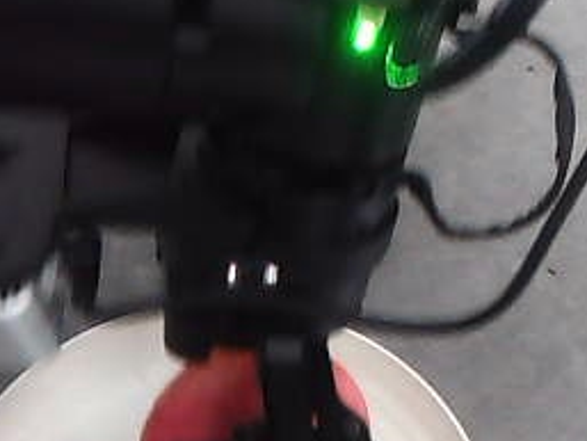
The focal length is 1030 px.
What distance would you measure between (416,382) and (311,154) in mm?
222

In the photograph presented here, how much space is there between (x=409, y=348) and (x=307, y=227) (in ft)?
0.80

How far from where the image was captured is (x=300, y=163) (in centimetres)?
25.6

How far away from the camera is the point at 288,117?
24.3cm

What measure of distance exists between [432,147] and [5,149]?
36.7 cm

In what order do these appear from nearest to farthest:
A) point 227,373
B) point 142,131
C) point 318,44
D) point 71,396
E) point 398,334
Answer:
1. point 318,44
2. point 142,131
3. point 227,373
4. point 71,396
5. point 398,334

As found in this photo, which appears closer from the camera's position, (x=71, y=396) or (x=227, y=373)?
(x=227, y=373)

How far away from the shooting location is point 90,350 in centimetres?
44.6

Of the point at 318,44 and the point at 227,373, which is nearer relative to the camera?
the point at 318,44

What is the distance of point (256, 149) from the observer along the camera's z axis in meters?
0.25

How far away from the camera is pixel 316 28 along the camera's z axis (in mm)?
229

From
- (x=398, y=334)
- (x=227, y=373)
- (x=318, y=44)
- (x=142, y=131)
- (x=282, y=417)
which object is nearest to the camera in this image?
(x=318, y=44)

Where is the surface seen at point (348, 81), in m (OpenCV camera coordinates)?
(0.013, -0.032, 0.238)

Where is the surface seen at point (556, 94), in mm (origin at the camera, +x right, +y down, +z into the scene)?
(168, -81, 652)

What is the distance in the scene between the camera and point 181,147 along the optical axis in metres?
0.27

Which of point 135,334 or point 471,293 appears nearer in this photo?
point 135,334

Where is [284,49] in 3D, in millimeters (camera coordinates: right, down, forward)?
(-2, -37, 230)

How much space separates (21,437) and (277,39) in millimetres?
250

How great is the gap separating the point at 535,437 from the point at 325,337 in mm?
206

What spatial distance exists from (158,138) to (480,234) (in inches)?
12.61

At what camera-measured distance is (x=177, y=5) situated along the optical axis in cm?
22.3

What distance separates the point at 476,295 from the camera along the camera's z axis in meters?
0.53

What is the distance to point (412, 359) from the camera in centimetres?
49.3
